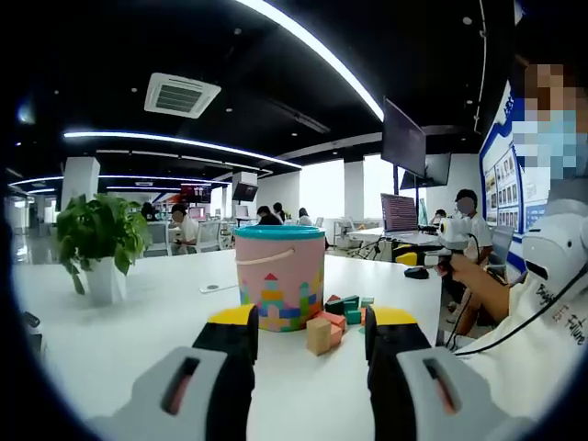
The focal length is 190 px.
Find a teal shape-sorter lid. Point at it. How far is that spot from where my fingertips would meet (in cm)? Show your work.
Where the fingertips would meet: pixel (303, 297), depth ≈ 12.4 cm
Teal shape-sorter lid: pixel (252, 231), depth ≈ 34.1 cm
Forward = object depth - fingertip depth = 34.1 - 12.4 = 21.7 cm
Right of the fingertips ≈ -9.7 cm
Down from the fingertips ≈ -3.5 cm
Straight-line distance = √(forward² + right² + down²) = √(21.7² + (-9.7)² + (-3.5)²) = 24.0 cm
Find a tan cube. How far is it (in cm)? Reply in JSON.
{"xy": [317, 326], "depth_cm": 27.0}
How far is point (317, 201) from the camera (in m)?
5.701
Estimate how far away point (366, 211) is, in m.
4.764
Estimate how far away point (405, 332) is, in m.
0.073
